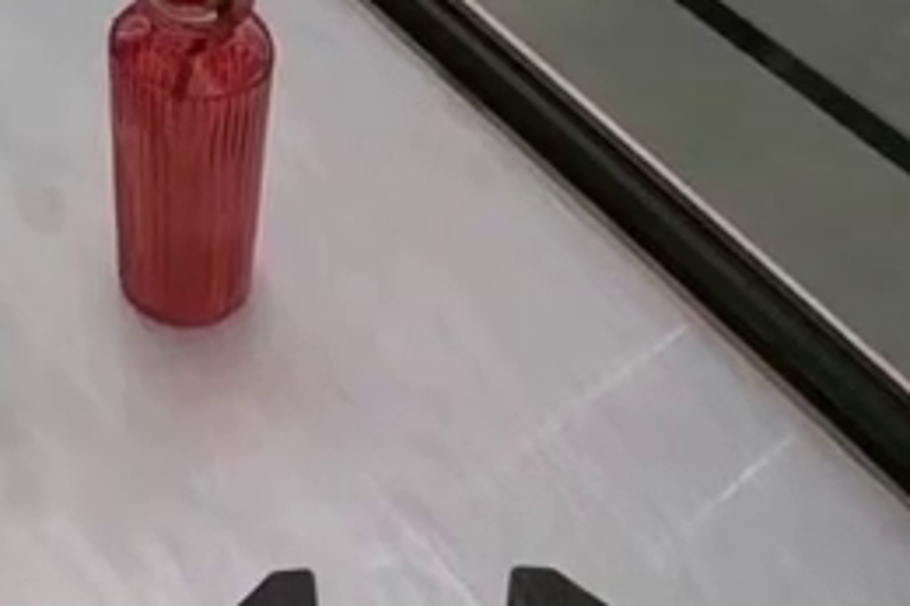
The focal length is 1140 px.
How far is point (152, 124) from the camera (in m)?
0.35
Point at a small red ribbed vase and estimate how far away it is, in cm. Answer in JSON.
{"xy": [187, 138], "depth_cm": 35.6}
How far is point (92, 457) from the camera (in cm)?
40.2
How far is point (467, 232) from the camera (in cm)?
47.7
